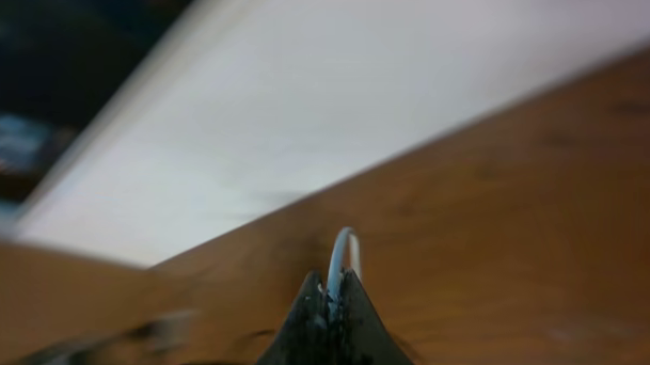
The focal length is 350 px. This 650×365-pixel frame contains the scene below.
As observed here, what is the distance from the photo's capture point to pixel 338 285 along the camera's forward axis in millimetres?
79

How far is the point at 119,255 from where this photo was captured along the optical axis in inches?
40.00

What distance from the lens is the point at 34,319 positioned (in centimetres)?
86.0

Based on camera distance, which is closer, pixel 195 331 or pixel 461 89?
pixel 461 89

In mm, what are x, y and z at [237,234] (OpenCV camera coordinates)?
(-215, 127, 851)

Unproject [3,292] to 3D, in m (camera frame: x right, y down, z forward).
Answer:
(-0.781, 0.268, 0.833)

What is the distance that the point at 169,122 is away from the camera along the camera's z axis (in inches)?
20.91

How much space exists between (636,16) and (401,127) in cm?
29.9

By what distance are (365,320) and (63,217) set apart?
0.967 metres

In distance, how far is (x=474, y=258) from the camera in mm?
461

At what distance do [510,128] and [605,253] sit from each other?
201 mm

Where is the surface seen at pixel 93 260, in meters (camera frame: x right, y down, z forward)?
(-0.677, 0.229, 1.001)

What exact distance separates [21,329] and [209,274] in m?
0.469

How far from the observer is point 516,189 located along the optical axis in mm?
460

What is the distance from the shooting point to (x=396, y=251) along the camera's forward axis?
0.543 meters

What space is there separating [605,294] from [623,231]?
7.1cm

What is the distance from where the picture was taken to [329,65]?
44.4 cm

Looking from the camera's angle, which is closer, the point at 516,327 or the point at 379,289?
the point at 516,327

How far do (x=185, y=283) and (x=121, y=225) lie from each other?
0.731 ft

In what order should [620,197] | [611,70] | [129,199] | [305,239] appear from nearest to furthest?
[620,197]
[611,70]
[305,239]
[129,199]

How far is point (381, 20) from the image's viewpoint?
39.1cm

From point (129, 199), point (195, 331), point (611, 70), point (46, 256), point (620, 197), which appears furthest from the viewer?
point (46, 256)

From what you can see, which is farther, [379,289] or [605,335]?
[379,289]
